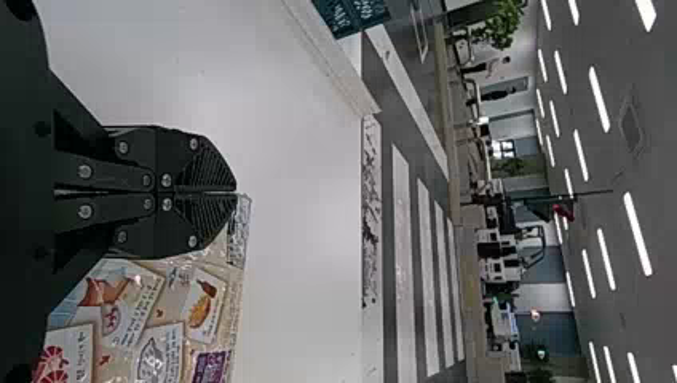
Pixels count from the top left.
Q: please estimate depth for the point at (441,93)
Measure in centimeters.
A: Roughly 707.0 cm.
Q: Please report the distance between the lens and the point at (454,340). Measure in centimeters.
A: Roughly 496.7 cm.
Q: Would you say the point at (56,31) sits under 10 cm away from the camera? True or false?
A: False.
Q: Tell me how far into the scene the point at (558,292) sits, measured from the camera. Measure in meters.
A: Roughly 11.727 m.
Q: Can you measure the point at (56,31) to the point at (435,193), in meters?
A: Roughly 5.189 m.
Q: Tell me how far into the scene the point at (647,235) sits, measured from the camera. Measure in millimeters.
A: Roughly 4819 mm.
